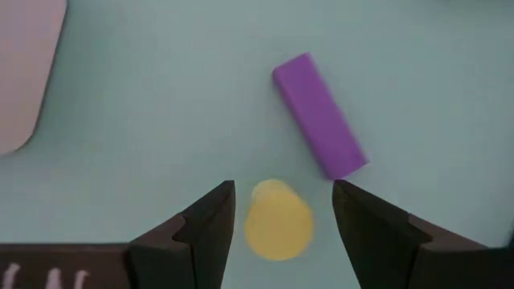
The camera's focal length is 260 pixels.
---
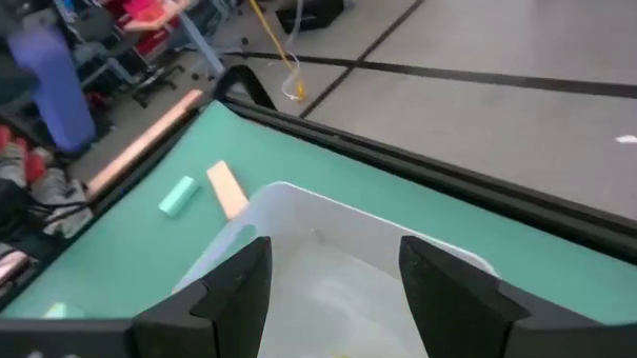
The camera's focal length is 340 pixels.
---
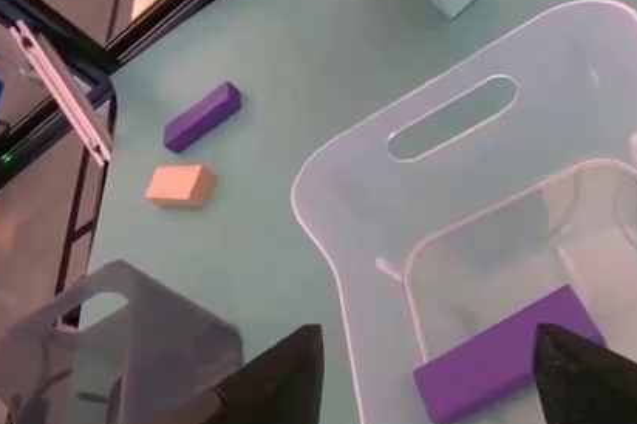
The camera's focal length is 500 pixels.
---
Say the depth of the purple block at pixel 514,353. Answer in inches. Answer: 7.7 inches
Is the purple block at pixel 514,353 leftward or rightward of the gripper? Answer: right
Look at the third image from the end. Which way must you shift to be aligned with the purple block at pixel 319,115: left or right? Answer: right
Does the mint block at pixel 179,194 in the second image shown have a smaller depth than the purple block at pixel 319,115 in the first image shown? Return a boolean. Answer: false
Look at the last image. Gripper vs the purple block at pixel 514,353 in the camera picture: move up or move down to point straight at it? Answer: down
